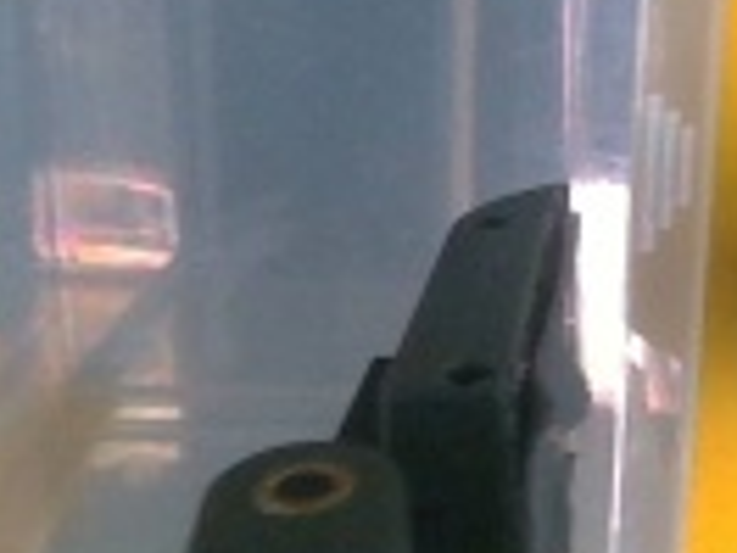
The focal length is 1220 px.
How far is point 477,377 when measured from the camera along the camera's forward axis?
0.239 ft

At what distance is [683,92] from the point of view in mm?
90

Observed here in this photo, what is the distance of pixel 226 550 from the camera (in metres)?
0.064

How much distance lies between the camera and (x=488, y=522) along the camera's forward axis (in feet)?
0.234
